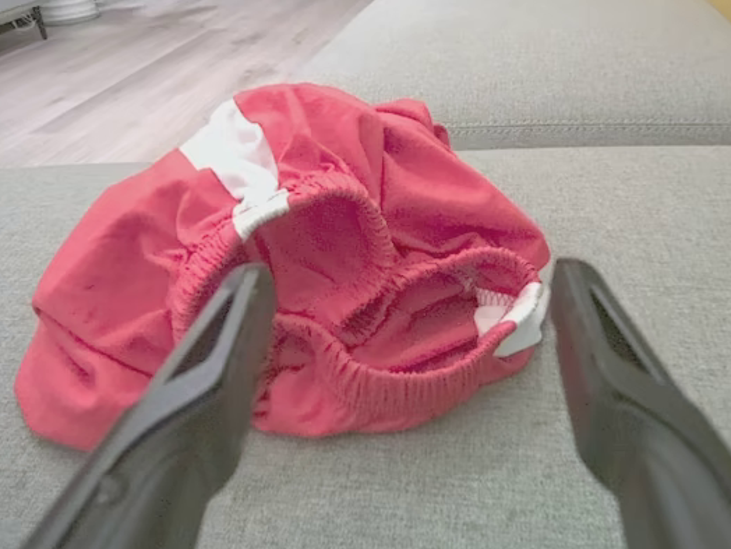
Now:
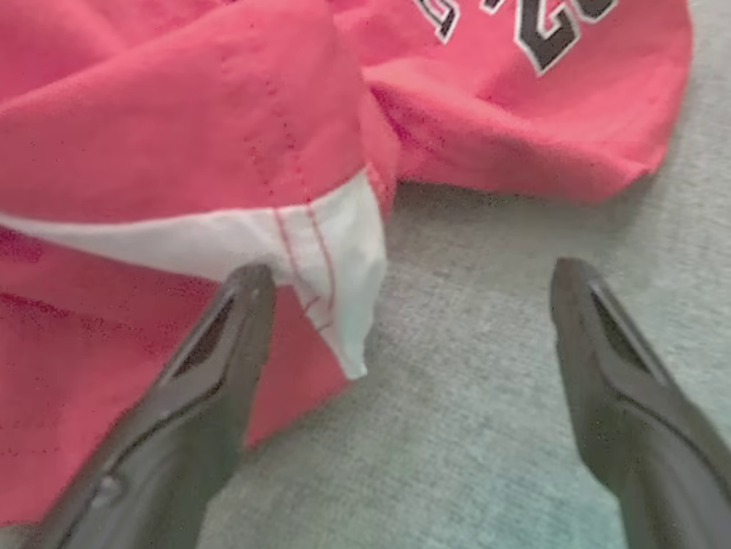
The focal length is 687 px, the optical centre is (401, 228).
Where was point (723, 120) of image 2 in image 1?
hidden
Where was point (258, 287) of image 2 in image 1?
on the gripper
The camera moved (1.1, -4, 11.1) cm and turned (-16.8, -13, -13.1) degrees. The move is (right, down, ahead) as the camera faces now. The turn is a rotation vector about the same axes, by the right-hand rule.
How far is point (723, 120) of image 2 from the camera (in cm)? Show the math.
Same point in image 1: hidden, so can't triangulate
Depth by eye ≈ 19.5 cm
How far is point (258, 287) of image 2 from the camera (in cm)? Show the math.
Same point in image 1: it moves with the camera, so can't triangulate
Depth by eye ≈ 10.3 cm
